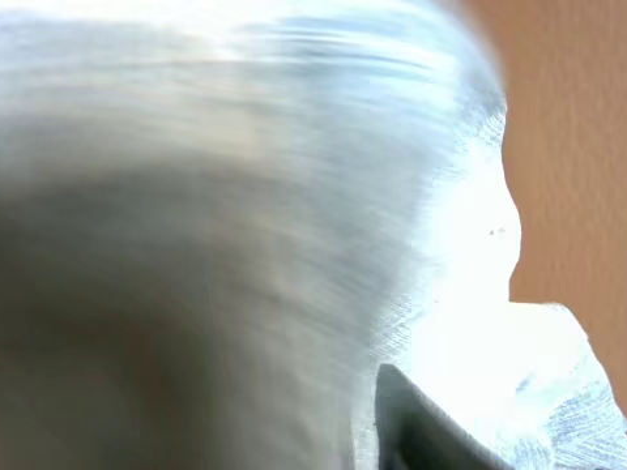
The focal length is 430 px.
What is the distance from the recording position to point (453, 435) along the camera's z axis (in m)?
0.064

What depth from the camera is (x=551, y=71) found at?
23.9 centimetres

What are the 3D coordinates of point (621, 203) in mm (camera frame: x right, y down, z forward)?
(167, -17, 239)

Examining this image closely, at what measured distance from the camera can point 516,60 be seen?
0.811 feet

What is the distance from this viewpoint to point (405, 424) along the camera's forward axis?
73 millimetres

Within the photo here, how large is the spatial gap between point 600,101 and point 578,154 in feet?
0.095

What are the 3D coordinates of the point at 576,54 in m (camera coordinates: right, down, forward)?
(0.138, -0.095, 0.231)

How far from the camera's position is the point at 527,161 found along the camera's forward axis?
0.259m

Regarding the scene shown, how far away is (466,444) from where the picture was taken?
63 mm

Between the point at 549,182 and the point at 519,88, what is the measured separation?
0.058 metres

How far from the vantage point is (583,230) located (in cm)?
25.4

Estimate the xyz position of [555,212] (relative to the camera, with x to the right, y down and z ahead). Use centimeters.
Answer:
(14.3, -1.4, 26.0)

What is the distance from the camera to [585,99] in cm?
23.4

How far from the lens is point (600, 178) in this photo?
241 mm
